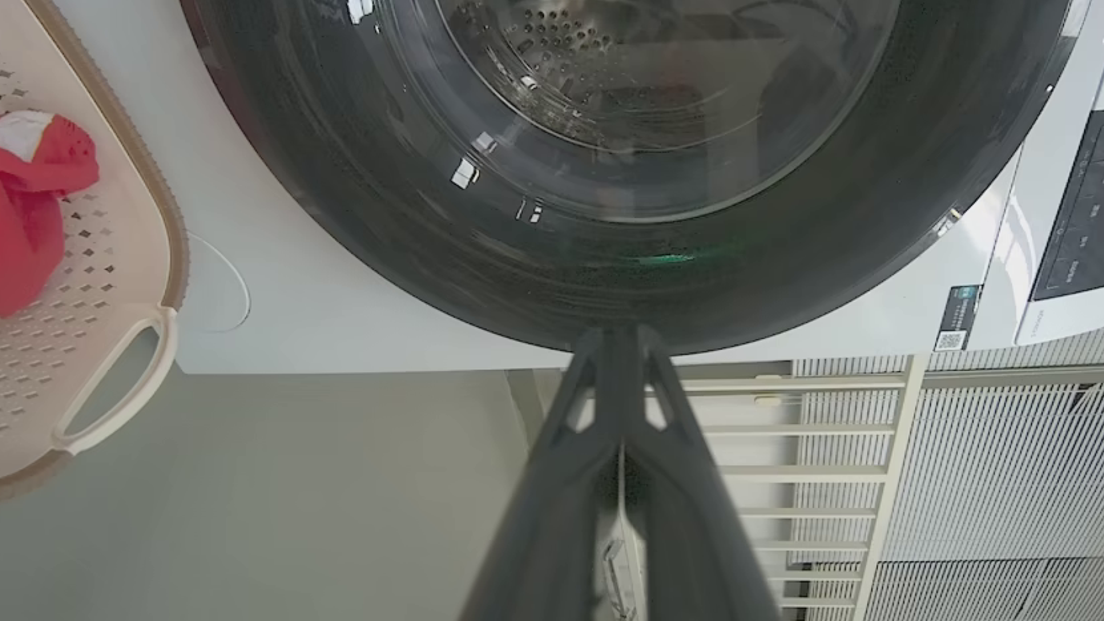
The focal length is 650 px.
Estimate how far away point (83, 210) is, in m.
0.414
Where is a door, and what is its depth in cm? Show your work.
Pixel: (298, 108)
Edges: (208, 63), (1062, 63)
Span in the image = 1062 - 208 = 854 px
Physical span ≈ 46.9 cm
Distance = focal length · physical span / span in the image = 650 · 46.9 / 854 = 35.7 cm
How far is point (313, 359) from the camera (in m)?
0.550
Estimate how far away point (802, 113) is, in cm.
40.2
